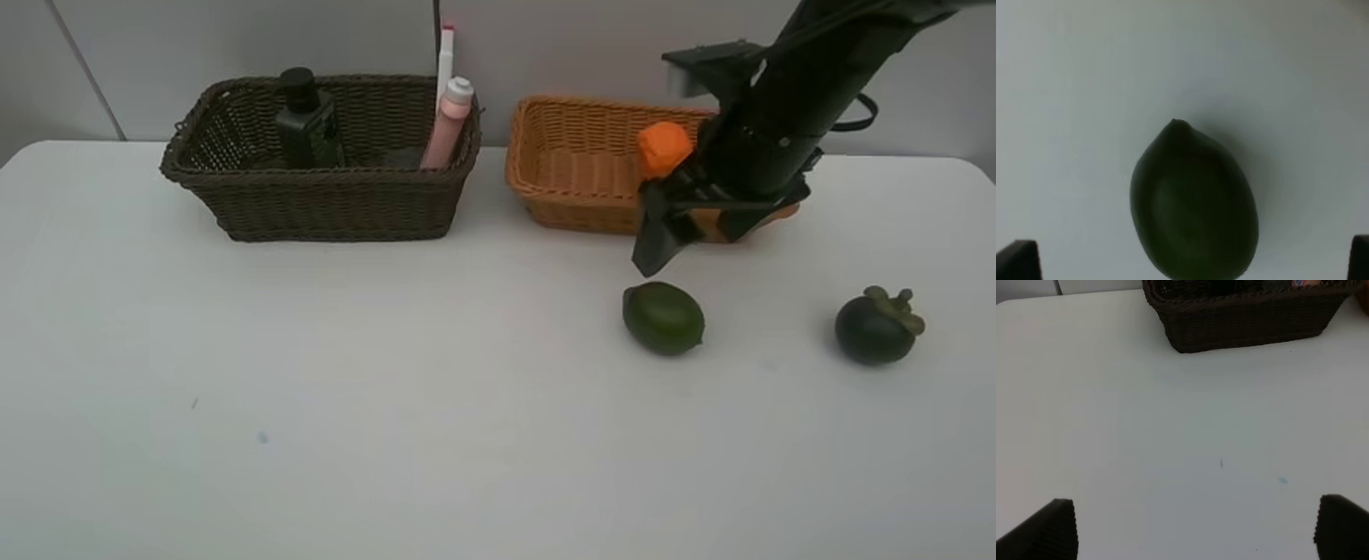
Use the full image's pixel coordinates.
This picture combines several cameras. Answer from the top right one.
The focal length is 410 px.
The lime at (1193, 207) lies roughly 0.053 m from the fingertips.
